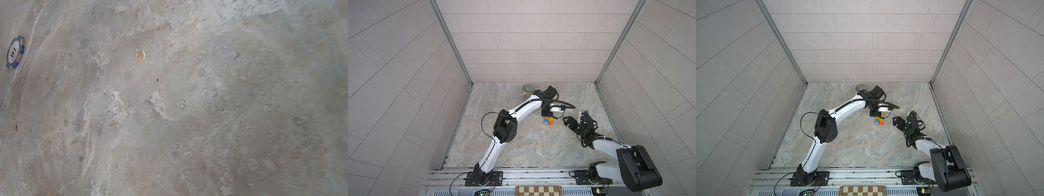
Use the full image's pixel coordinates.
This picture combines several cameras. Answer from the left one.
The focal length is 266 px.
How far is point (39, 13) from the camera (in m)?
0.309
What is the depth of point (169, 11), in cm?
18.0
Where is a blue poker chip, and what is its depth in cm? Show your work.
Position in the image: (16, 51)
Edges: (9, 67), (22, 36)
Size in pixels = sqrt((22 - 9)^2 + (67 - 36)^2) = 34 px
Actual size ≈ 3.9 cm
Distance = focal length * actual size / size in pixels = 266 * 3.9 / 34 = 30.5 cm
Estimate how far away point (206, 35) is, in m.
0.157
